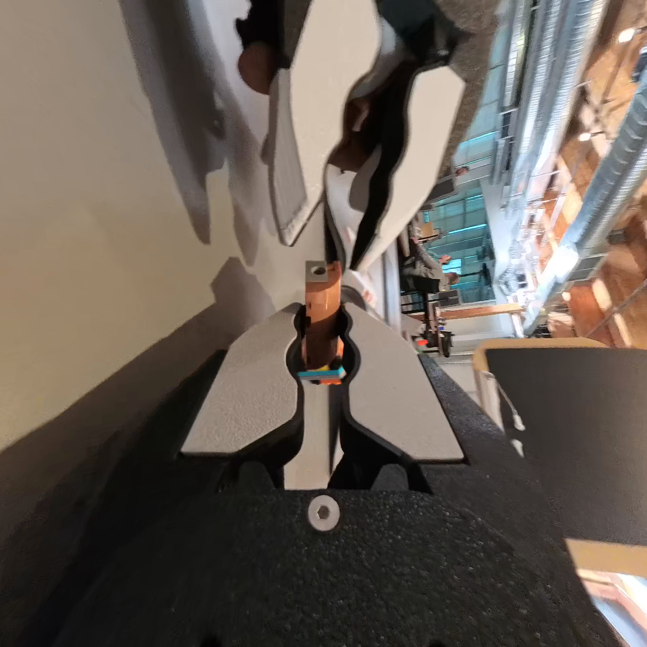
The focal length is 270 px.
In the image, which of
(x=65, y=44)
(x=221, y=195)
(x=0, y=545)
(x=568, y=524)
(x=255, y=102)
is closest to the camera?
(x=0, y=545)

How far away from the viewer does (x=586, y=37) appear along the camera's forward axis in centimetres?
324.0

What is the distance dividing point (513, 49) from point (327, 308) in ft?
23.329

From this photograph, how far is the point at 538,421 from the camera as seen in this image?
44.9 centimetres

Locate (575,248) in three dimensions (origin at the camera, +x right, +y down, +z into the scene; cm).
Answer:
(321.1, -96.1, 346.5)

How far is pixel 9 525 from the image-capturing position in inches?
2.55

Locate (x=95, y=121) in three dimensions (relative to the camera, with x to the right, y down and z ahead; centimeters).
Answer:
(-7.8, -6.9, 9.3)

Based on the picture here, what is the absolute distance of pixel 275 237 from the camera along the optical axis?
0.191 meters

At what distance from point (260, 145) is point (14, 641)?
0.771 ft

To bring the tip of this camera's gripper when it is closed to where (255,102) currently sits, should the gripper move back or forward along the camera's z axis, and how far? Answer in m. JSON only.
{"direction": "forward", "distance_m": 0.043}

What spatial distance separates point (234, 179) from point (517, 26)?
6.960 m

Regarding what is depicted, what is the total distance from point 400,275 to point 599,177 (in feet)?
7.401

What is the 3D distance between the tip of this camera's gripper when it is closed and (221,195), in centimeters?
8.2

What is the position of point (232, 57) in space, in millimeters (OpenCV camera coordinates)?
(-57, -168, 171)

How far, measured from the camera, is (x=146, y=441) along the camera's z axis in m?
0.065

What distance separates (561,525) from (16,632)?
22.76 inches

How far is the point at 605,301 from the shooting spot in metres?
3.947

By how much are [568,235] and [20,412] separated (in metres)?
4.923

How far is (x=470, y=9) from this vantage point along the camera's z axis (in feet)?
0.351

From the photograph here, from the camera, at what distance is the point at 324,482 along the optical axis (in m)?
0.211

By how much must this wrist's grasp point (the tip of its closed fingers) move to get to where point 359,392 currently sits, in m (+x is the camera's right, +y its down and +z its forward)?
(0.011, 0.029, -0.065)

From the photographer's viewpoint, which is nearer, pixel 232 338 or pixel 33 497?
pixel 33 497

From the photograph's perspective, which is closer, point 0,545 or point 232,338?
point 0,545

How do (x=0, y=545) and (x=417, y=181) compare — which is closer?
(x=0, y=545)

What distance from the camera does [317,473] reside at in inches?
7.98

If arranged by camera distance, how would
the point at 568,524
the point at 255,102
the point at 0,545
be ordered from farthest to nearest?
the point at 568,524 → the point at 255,102 → the point at 0,545

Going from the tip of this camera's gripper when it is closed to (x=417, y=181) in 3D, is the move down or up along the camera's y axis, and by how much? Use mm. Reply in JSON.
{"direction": "up", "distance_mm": 56}
